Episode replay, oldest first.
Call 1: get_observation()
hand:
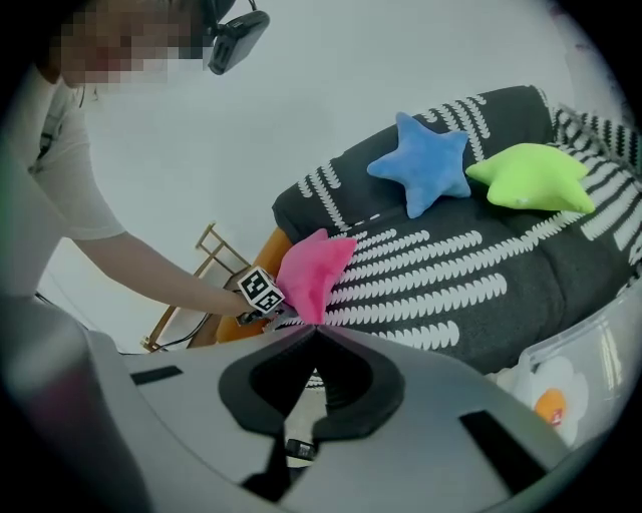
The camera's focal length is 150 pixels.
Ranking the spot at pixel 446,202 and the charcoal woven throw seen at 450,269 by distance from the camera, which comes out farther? spot at pixel 446,202
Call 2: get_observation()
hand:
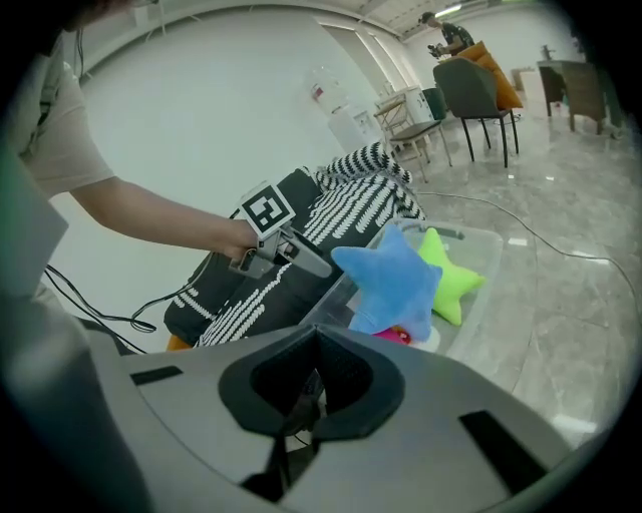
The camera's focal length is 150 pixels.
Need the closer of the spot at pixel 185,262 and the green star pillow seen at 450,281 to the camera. green star pillow seen at 450,281
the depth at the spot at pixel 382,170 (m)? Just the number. 0.720
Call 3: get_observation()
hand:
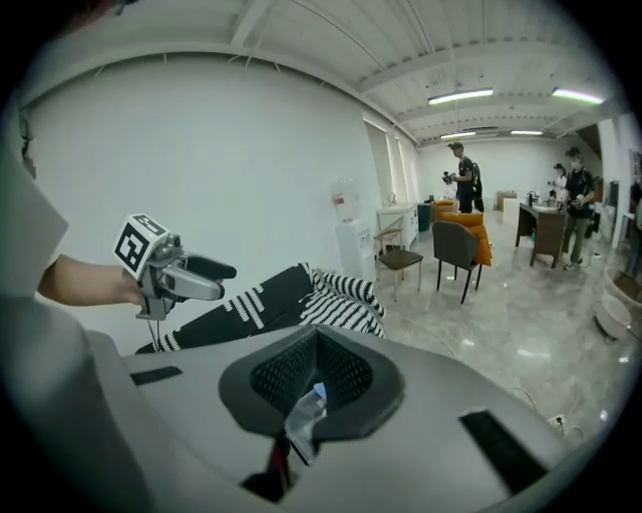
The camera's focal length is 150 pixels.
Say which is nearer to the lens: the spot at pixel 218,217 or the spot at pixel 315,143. spot at pixel 218,217
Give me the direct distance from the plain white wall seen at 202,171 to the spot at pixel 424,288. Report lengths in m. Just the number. 2.401
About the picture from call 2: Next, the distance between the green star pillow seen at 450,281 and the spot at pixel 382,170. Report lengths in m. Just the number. 0.624
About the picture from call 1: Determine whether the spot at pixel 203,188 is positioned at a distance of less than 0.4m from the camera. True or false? False.
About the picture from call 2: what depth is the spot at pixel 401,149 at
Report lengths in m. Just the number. 1.937
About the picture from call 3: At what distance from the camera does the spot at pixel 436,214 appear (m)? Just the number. 3.736
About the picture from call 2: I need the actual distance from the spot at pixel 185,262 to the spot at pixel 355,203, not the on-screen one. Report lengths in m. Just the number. 1.118
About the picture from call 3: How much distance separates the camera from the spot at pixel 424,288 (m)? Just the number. 1.564
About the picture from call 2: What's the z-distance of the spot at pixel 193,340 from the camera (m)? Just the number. 0.779
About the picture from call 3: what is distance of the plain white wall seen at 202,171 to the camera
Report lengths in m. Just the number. 0.837
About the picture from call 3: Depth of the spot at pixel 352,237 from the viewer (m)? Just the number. 1.665
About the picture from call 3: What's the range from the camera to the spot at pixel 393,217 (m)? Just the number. 2.341
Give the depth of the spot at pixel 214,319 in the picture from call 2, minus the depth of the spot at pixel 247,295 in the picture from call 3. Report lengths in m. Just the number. -0.208
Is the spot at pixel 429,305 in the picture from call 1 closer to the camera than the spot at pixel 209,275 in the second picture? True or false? True.
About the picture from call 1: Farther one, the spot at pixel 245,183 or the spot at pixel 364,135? spot at pixel 245,183
